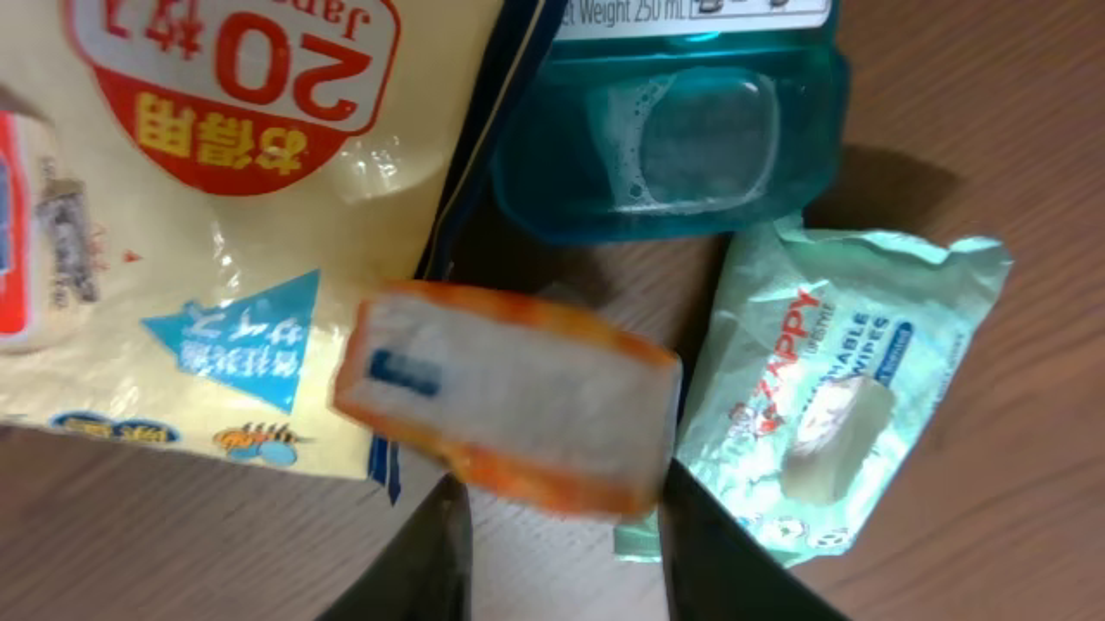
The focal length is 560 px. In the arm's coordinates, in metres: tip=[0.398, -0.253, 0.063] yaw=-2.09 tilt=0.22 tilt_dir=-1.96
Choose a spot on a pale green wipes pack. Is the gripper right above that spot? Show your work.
Pale green wipes pack: pixel (850, 309)
Going straight down, the gripper lands at: (493, 334)
Offset right in the picture ≈ 0.087 m
Offset up in the picture ≈ 0.014 m
Picture right, in the arm's axes = (cos(yaw), sin(yaw)) = (cos(-2.09), sin(-2.09)) = (-0.496, -0.868)
Picture up, in the arm's axes = (-sin(yaw), cos(yaw)) = (0.868, -0.496)
Move = offset right * picture right + offset up * picture up = 0.087 * (-0.496, -0.868) + 0.014 * (0.868, -0.496) = (-0.031, -0.082) m
Goal = tip + move = (0.398, -0.253) + (-0.031, -0.082) = (0.367, -0.335) m
Distance to move = sqrt((-0.031)^2 + (-0.082)^2) = 0.088 m
Lined up (within 0.02 m)? 0.088 >= 0.02, so no
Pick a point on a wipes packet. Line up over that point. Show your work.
Wipes packet: pixel (247, 138)
Going straight down, the gripper lands at: (493, 334)
Offset right in the picture ≈ -0.040 m
Offset up in the picture ≈ 0.060 m
Picture right, in the arm's axes = (cos(yaw), sin(yaw)) = (cos(-2.09), sin(-2.09)) = (-0.496, -0.868)
Picture up, in the arm's axes = (-sin(yaw), cos(yaw)) = (0.868, -0.496)
Move = offset right * picture right + offset up * picture up = -0.040 * (-0.496, -0.868) + 0.060 * (0.868, -0.496) = (0.072, 0.005) m
Goal = tip + move = (0.398, -0.253) + (0.072, 0.005) = (0.470, -0.248) m
Distance to move = sqrt(0.072^2 + 0.005^2) = 0.072 m
Lined up to begin with (within 0.02 m)? 0.072 >= 0.02, so no
